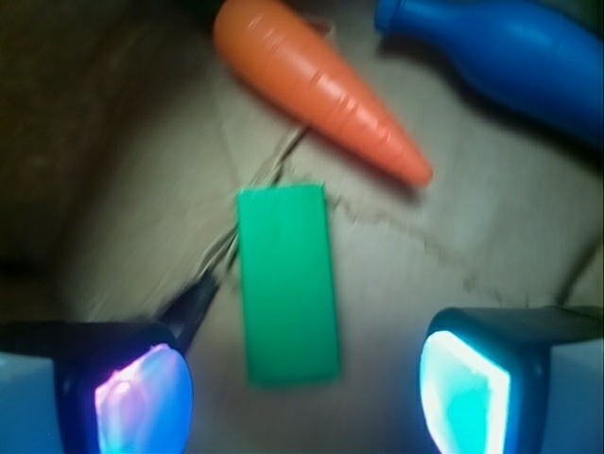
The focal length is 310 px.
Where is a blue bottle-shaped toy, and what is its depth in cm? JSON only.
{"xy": [527, 57], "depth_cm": 8.4}
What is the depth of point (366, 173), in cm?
11.4
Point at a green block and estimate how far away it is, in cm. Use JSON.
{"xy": [290, 325], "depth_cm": 9.7}
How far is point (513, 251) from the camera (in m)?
0.102
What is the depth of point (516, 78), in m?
0.088
